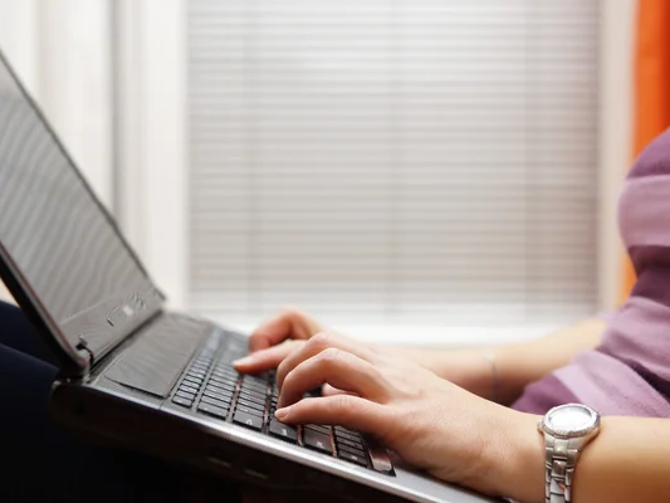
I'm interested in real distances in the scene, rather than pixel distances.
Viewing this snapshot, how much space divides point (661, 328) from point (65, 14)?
4.13 ft

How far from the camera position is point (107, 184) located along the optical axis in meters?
1.65

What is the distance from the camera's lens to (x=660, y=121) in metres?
1.48

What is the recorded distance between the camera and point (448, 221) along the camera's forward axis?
5.95 ft

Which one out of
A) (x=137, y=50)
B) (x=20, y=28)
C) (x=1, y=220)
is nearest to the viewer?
(x=1, y=220)

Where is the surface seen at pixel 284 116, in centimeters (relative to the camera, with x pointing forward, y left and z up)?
(181, 12, 32)

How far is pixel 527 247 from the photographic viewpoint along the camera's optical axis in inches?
72.0

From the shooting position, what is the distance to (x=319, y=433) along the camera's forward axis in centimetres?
55

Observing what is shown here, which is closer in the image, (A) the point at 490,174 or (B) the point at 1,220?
(B) the point at 1,220

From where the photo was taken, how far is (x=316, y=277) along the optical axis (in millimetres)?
1830

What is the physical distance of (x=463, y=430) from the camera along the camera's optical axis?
549mm

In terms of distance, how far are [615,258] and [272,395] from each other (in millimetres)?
1278

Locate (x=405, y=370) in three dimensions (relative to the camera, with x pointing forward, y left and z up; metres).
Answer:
(0.62, -0.06, -0.10)

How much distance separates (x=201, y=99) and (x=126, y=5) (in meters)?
0.26

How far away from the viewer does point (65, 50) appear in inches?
59.1

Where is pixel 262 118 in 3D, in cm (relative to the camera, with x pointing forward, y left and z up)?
(181, 17, 31)

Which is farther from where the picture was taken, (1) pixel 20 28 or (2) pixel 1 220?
(1) pixel 20 28

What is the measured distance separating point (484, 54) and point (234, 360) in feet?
4.01

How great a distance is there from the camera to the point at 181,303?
70.3 inches

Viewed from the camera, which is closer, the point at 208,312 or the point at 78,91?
the point at 78,91

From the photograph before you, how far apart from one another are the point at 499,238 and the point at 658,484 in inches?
52.2

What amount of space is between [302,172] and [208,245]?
284mm

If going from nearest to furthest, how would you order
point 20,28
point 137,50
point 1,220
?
point 1,220, point 20,28, point 137,50
